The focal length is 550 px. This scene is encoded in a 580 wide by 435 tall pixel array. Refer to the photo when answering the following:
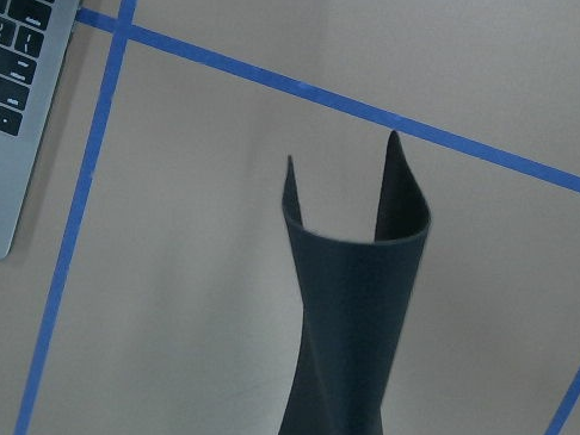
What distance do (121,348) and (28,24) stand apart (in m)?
0.242

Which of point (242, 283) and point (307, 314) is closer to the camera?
point (307, 314)

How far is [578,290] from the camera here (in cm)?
39.5

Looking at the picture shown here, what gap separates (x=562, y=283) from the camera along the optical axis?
395mm

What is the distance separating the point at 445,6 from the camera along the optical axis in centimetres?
34.8

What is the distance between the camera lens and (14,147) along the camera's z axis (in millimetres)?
382

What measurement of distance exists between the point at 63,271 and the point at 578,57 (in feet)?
1.277

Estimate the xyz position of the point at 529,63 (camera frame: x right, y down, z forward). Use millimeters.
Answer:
(157, -101, 355)

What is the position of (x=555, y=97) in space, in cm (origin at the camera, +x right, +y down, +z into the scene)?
(17.6, -8.0, 35.9)

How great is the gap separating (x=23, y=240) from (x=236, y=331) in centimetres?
17.1

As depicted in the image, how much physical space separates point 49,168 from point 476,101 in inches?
11.81

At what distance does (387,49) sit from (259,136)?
0.339 feet

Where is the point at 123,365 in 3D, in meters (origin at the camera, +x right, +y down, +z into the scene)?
(-0.129, 0.114, 0.433)

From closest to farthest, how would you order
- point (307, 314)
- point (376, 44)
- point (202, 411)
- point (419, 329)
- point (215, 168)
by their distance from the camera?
point (307, 314)
point (376, 44)
point (215, 168)
point (419, 329)
point (202, 411)

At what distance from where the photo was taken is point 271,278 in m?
0.406

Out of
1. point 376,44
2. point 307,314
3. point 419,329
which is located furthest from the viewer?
point 419,329

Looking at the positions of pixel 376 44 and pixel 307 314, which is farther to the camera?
pixel 376 44

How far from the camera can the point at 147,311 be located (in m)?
0.419

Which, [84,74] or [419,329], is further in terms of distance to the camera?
[419,329]

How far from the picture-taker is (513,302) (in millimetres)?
401

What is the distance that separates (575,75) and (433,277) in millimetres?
166

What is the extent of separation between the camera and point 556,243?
0.387 meters

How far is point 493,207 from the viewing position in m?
0.382
